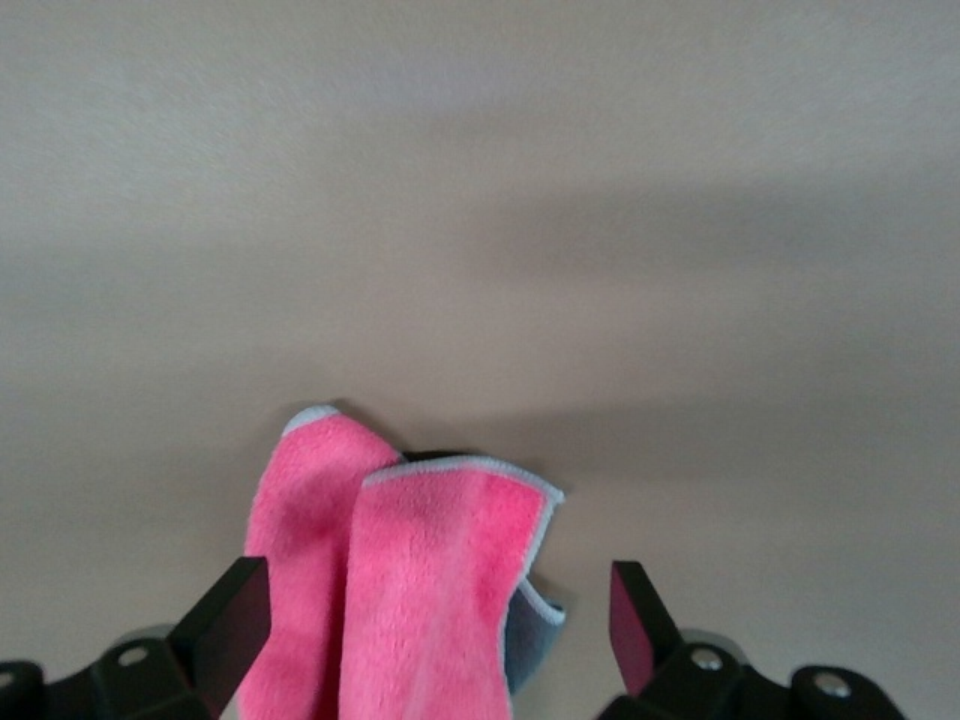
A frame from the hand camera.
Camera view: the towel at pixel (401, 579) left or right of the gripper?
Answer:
left
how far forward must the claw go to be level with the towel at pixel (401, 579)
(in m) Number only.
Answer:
0.046
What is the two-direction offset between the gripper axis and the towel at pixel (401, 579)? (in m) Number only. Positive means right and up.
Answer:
[-0.019, -0.025]
